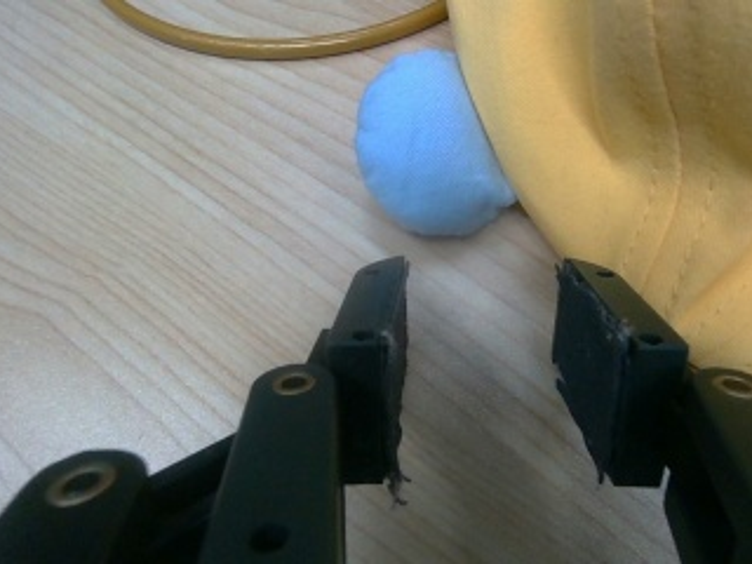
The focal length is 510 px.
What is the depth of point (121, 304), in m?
0.12
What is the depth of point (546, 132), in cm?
10.9
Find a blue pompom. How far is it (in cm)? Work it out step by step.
Position in the image: (428, 146)
Endpoints: (386, 63), (460, 236)
Apparent size = √((460 - 386)² + (236 - 63)²) = 188 px
Physical size ≈ 4.2 cm
Depth = focal length · physical size / apparent size = 510 · 4.2 / 188 = 11.4 cm
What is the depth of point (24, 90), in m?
0.14
